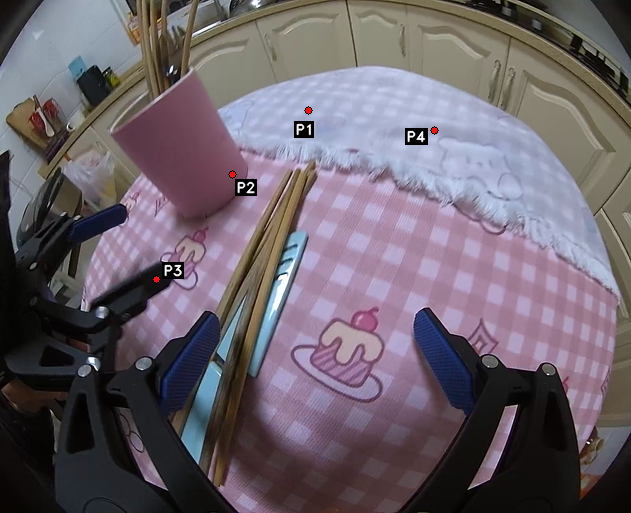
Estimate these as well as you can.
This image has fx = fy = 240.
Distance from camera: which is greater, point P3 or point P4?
point P4

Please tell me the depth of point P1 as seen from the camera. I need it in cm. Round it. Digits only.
24

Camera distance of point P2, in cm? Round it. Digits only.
19

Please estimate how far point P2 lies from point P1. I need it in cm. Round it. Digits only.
12

